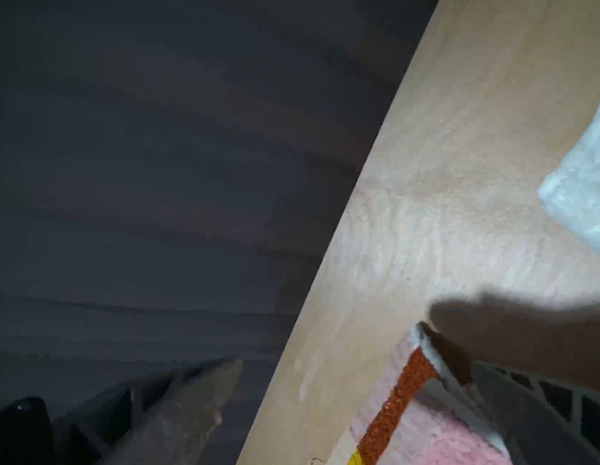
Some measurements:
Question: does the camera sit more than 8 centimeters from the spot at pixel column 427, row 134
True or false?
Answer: True

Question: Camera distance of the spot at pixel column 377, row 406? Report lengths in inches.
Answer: 7.6

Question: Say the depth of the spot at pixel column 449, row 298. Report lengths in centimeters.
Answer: 16.7

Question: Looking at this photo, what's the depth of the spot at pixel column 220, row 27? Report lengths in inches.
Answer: 25.0

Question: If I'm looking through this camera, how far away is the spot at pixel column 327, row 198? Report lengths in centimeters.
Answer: 90.3

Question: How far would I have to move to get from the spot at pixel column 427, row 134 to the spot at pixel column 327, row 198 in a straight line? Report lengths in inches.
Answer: 27.7

